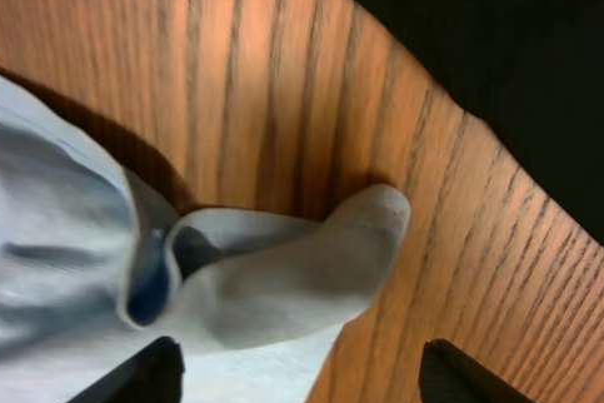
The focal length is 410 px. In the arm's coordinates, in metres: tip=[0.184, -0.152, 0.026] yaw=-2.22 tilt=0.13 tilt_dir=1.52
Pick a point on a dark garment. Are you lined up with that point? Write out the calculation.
Dark garment: pixel (567, 61)
Spot straight below the gripper: (306, 309)
Gap right in the picture: about 0.055 m
Gap up in the picture: about 0.063 m
Picture right, in the arm's axes = (cos(yaw), sin(yaw)) = (cos(-2.22), sin(-2.22)) = (-0.605, -0.797)
Picture up, in the arm's axes = (-sin(yaw), cos(yaw)) = (0.797, -0.605)
Move = gap right * picture right + gap up * picture up = 0.055 * (-0.605, -0.797) + 0.063 * (0.797, -0.605) = (0.017, -0.082) m
Goal = tip + move = (0.184, -0.152) + (0.017, -0.082) = (0.201, -0.234) m
Length of the move = sqrt(0.017^2 + (-0.082)^2) = 0.084 m
Lined up (within 0.02 m)? 0.084 >= 0.02, so no
